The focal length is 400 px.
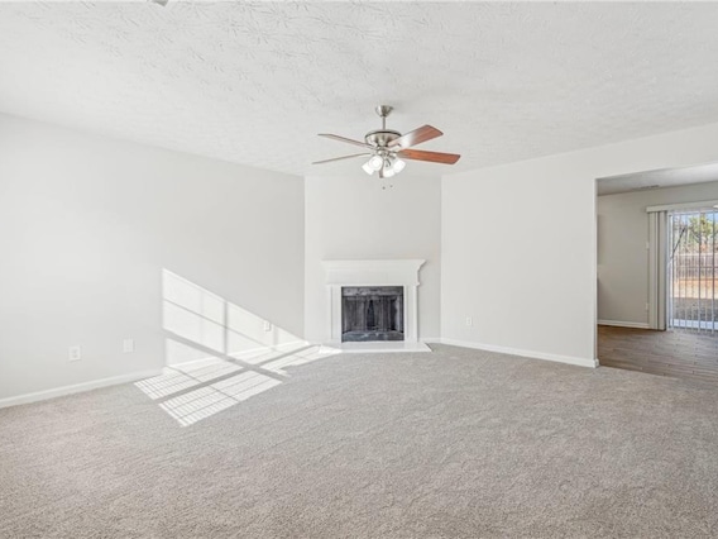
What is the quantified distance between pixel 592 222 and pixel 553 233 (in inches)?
17.2

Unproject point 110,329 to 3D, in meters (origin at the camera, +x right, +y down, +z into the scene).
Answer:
(-2.41, 0.58, 3.91)

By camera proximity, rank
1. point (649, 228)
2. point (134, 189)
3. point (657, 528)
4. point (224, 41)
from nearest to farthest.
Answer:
1. point (657, 528)
2. point (224, 41)
3. point (134, 189)
4. point (649, 228)

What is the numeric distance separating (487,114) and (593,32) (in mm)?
1210

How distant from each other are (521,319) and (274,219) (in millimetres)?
3451

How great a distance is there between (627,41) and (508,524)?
2.65 metres

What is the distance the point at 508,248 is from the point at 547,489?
11.5 ft

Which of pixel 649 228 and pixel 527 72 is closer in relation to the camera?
pixel 527 72

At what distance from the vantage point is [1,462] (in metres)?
2.39

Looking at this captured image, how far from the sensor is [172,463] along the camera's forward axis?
92.4 inches

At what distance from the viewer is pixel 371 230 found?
5693 mm

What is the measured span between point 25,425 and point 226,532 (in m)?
2.19

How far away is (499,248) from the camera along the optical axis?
16.9ft

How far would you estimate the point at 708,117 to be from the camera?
3423 millimetres

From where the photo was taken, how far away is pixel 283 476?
2193mm

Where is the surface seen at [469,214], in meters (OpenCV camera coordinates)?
(1.55, -0.77, 5.48)

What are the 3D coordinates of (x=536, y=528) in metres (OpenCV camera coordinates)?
(0.79, 1.14, 1.73)

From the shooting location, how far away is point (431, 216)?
5743 millimetres

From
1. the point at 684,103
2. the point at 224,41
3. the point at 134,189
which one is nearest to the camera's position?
the point at 224,41

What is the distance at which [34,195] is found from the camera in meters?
3.47

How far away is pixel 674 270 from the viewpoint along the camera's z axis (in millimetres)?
6820

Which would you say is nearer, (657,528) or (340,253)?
(657,528)

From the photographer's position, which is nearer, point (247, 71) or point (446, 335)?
point (247, 71)
